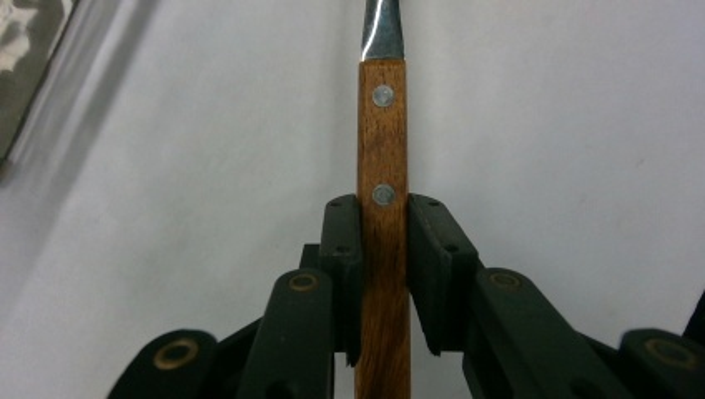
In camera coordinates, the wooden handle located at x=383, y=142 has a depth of 8.7 cm.
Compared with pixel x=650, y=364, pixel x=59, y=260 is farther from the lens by 7.6 cm.
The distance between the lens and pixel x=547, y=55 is 12.1 cm.
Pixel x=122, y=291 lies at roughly 12.4 cm from the camera.
